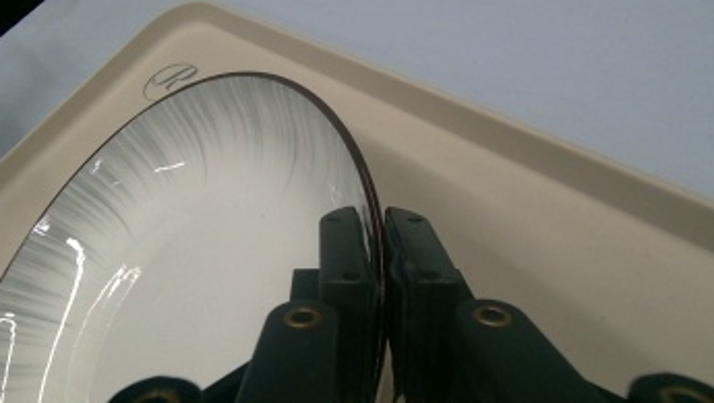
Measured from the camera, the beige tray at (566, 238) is 14.4cm away.
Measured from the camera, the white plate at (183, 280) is 17.8cm away.
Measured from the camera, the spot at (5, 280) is 17.5cm away.
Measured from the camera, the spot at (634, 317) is 12.7cm away.
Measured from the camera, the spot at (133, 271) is 18.8cm away.
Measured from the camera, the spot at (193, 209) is 19.1cm away.
